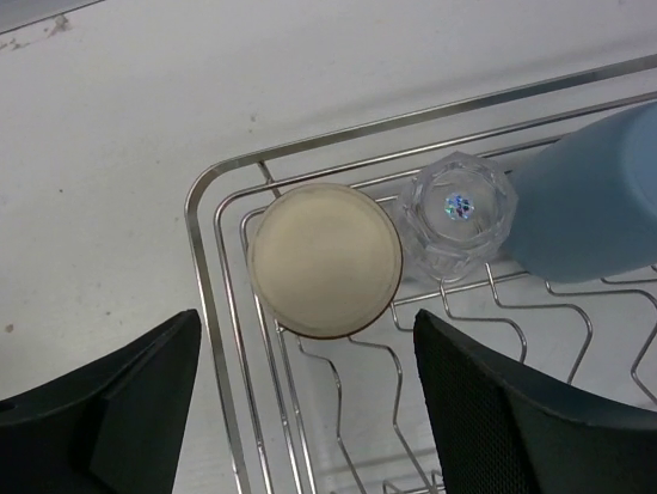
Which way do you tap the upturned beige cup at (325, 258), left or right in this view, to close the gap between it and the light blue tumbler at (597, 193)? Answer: right
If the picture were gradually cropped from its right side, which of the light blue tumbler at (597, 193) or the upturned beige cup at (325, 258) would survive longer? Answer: the upturned beige cup
